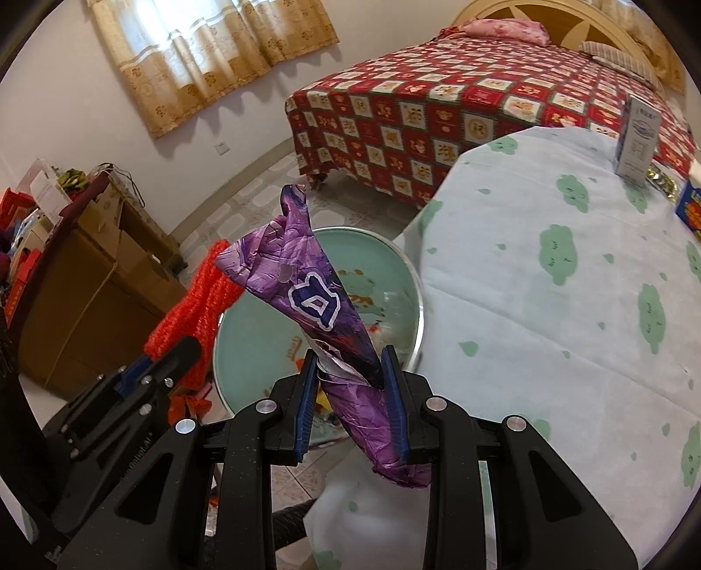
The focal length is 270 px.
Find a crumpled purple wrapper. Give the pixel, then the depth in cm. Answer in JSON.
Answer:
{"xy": [307, 281], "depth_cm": 10.8}

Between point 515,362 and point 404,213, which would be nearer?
point 515,362

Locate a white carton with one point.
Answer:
[638,136]

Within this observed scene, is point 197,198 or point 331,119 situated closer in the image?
point 331,119

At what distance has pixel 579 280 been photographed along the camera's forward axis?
16.8 cm

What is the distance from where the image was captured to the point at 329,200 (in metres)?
1.333

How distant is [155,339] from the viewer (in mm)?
132

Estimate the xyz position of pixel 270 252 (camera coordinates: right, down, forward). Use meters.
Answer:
(-0.031, -0.014, 0.107)

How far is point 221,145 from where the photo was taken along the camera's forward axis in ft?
5.012

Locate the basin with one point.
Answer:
(386, 272)

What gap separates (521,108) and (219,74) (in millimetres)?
1700

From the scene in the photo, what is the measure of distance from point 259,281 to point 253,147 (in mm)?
1993

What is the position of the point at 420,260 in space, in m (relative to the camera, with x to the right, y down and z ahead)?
(0.064, -0.024, 0.229)

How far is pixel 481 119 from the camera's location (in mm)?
456

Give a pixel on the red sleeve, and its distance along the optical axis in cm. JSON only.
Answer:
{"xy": [197, 307], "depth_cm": 15.8}

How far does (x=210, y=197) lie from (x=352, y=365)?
1956 millimetres

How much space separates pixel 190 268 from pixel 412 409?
1.676 meters

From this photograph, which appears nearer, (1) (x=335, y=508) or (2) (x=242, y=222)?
(1) (x=335, y=508)

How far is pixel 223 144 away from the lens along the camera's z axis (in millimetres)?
1529

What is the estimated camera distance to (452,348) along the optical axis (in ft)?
0.556

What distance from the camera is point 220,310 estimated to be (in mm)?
172
